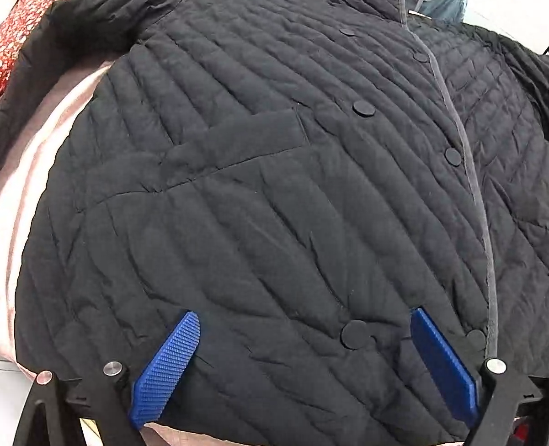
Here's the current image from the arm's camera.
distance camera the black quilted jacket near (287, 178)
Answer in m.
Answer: 0.144 meters
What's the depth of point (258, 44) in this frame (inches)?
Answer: 7.9 inches
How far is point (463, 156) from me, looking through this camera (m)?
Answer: 0.170 meters
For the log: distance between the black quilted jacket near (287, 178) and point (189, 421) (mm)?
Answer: 134 millimeters
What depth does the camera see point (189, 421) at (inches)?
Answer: 4.2 inches
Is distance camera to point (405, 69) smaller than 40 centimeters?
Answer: yes
